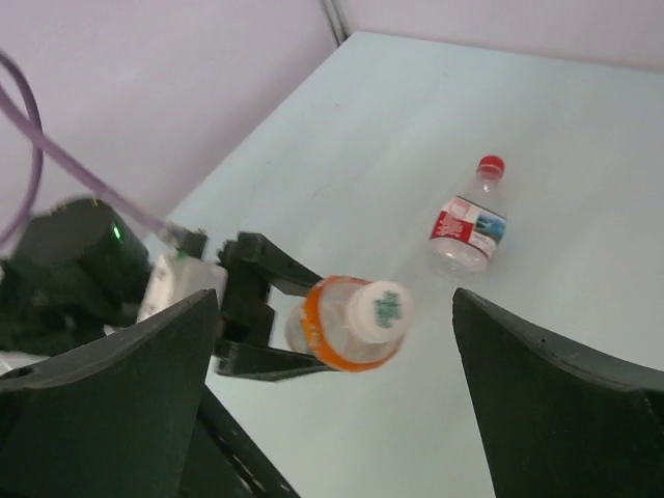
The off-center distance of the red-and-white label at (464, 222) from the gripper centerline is 0.15 m to the right.
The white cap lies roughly 0.07 m from the fingertips.
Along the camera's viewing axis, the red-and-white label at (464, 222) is 0.47 m out.
